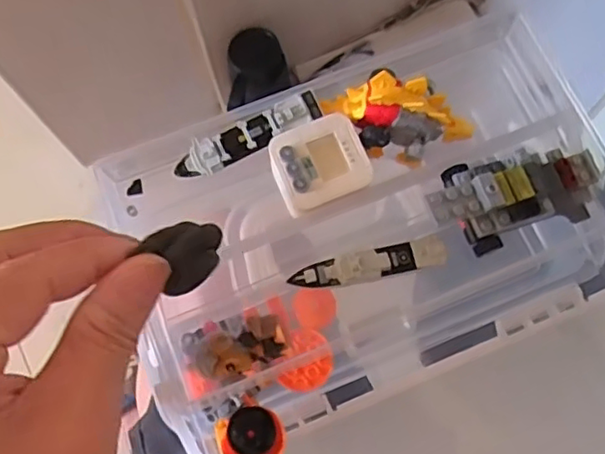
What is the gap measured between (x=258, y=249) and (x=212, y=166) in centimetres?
11.2

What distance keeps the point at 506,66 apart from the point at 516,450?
0.878 ft

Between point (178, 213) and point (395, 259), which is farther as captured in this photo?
point (178, 213)

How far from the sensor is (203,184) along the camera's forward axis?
40.3 cm

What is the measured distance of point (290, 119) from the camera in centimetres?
29.6

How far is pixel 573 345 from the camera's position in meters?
0.403

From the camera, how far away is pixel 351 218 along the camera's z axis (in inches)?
18.22

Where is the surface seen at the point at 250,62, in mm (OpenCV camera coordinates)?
(-59, -188, 707)

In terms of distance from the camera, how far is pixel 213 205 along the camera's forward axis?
40.5 cm

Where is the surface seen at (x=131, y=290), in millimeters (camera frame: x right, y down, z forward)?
(-61, 23, 223)

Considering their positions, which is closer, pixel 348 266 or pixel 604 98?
pixel 348 266

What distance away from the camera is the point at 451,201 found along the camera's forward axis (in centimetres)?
27.6

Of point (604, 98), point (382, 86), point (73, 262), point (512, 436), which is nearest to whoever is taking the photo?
point (73, 262)

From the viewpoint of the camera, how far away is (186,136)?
30.1 centimetres

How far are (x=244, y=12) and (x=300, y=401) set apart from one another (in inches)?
20.59

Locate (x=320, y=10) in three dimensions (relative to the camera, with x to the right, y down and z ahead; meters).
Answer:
(0.022, -0.277, 0.795)

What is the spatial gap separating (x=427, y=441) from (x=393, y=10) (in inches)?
23.27

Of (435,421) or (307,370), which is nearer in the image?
(307,370)

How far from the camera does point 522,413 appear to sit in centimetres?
44.2

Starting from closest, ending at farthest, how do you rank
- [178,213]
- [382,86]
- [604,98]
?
1. [382,86]
2. [178,213]
3. [604,98]

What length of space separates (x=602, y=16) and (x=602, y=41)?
28 millimetres

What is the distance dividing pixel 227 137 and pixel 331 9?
563 mm

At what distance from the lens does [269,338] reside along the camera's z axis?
270 mm
